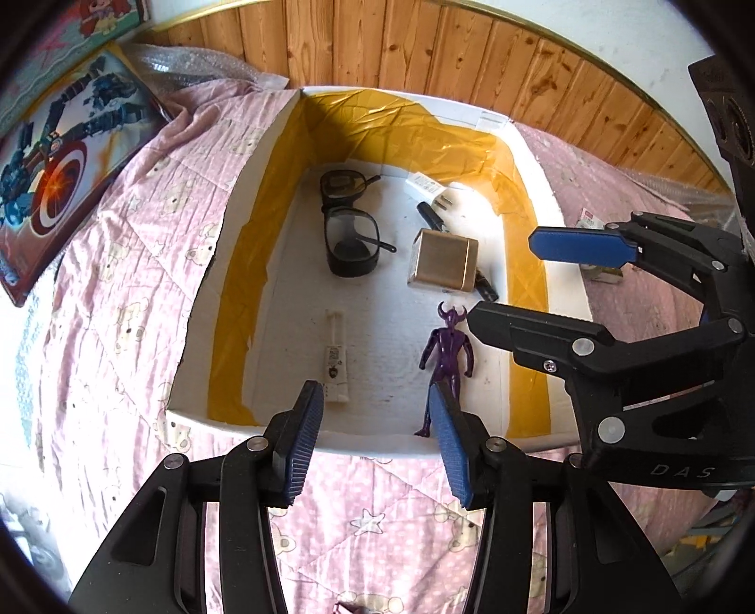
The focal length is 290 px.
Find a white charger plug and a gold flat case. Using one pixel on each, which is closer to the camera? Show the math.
White charger plug: pixel (426, 186), depth ≈ 30.5 cm
Gold flat case: pixel (443, 264), depth ≈ 23.1 cm
Compare the depths: 23.1 < 30.5
Answer: gold flat case
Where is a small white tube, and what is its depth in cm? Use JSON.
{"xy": [335, 363], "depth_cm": 22.7}
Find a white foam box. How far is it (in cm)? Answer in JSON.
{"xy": [249, 174], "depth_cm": 17.7}
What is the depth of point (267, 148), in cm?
19.6
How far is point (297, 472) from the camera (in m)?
0.08
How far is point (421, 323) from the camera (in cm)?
26.0
